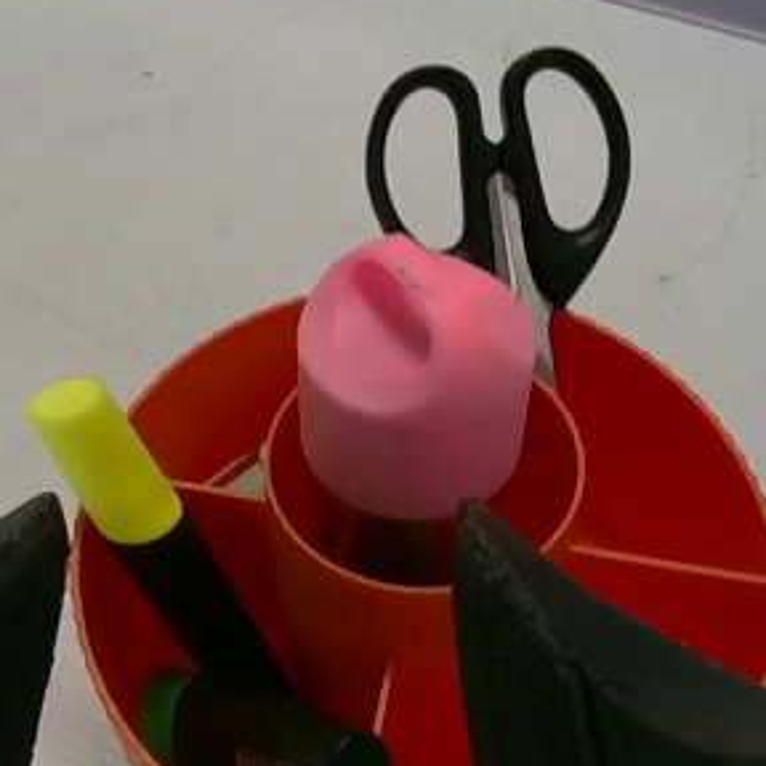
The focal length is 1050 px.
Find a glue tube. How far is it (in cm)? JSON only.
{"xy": [413, 339], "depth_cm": 17.0}
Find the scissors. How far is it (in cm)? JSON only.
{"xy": [514, 238], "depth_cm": 25.6}
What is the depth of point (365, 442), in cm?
17.3
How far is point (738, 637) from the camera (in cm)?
21.4
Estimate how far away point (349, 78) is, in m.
0.496
